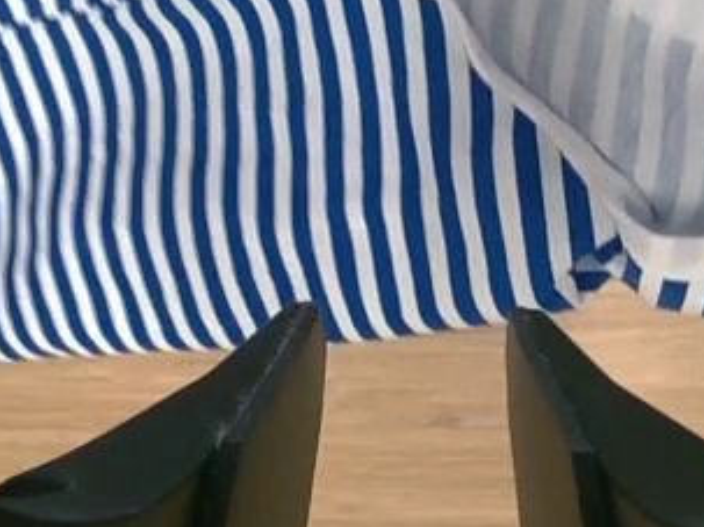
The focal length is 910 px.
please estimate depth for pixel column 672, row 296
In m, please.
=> 0.211 metres.
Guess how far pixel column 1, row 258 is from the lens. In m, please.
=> 0.280 metres.
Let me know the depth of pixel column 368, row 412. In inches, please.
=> 10.2 inches.
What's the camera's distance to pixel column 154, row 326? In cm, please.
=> 26.8 centimetres.
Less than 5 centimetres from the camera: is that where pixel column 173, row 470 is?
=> No.
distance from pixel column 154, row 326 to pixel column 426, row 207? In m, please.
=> 0.091 metres.
